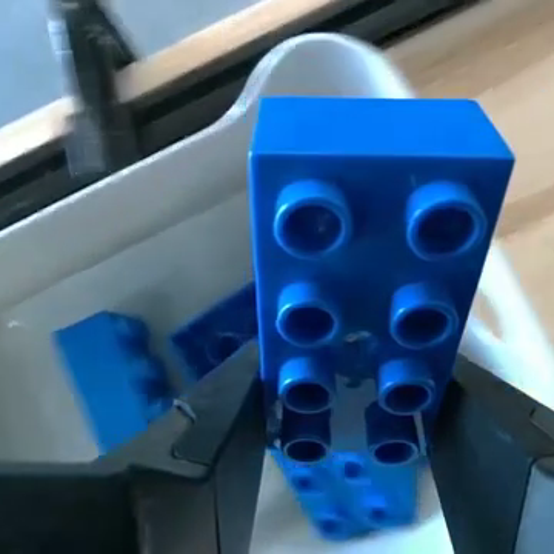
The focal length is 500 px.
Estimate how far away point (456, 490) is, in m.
0.081
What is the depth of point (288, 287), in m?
0.072
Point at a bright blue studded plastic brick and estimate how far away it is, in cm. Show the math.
Pixel: (119, 379)
Opposite edges: (76, 393), (155, 359)
Apparent size = √((155 - 76)² + (393 - 359)²) = 86 px
Real size ≈ 3.1 cm
Depth = focal length · real size / apparent size = 500 · 3.1 / 86 = 18.0 cm
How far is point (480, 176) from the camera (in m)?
0.061
